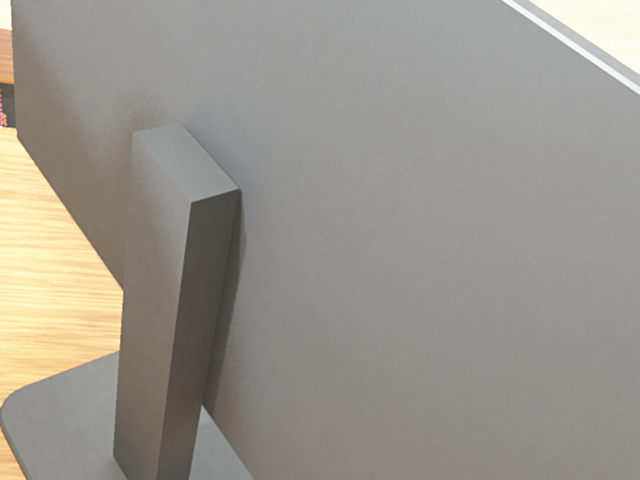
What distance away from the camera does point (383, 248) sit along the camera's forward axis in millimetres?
312

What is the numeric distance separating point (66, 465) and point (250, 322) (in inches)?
8.99

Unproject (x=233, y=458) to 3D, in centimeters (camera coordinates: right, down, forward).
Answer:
(-6.1, 15.3, 59.1)

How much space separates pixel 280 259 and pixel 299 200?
0.121 ft

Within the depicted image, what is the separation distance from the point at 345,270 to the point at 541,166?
0.371ft

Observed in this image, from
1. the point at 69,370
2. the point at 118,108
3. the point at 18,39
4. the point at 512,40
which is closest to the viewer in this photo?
the point at 512,40

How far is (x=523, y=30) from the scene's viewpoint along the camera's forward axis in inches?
9.18

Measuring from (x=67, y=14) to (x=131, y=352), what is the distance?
200 mm

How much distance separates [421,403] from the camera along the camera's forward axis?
320 millimetres

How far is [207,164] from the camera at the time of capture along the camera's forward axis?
39.1 centimetres

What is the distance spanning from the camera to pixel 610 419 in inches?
9.73

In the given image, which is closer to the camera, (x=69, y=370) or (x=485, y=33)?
(x=485, y=33)

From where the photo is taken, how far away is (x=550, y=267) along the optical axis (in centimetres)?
24.9

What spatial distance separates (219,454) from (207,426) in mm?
25

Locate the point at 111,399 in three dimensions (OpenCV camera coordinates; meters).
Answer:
(-0.150, 0.115, 0.607)

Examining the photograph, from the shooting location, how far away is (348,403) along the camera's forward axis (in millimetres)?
362

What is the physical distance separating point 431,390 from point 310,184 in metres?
0.094

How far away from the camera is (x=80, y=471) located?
0.561 m

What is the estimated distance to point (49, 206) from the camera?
0.757 metres

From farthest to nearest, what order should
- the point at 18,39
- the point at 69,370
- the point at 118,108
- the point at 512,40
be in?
the point at 69,370, the point at 18,39, the point at 118,108, the point at 512,40

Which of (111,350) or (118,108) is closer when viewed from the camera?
(118,108)

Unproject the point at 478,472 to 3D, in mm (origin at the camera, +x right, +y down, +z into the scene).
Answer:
(57, 84, 304)

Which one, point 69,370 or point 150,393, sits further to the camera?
point 69,370
